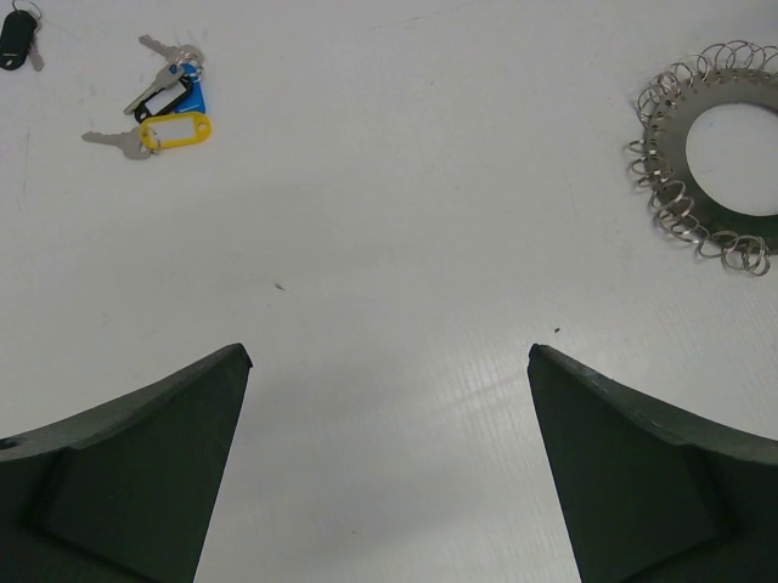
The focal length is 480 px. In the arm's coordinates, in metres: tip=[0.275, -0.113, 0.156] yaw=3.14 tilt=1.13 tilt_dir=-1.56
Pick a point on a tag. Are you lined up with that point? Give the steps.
Tag: pixel (174, 130)
Spot straight below the gripper: (395, 385)
Error right in the image: about -0.152 m
Error up in the image: about 0.174 m
Image right, in the arm's axes = (cos(yaw), sin(yaw)) = (cos(3.14), sin(3.14)) = (-1.000, 0.002)
Image up, in the arm's axes = (-sin(yaw), cos(yaw)) = (-0.002, -1.000)
Move = error right * image right + error up * image up = -0.152 * (-1.000, 0.002) + 0.174 * (-0.002, -1.000) = (0.152, -0.174) m
New position = tip + move = (0.275, -0.113) + (0.152, -0.174) = (0.427, -0.287) m
Length of the move = sqrt(0.152^2 + (-0.174)^2) = 0.231 m
Lined up (within 0.02 m)? 0.231 >= 0.02, so no
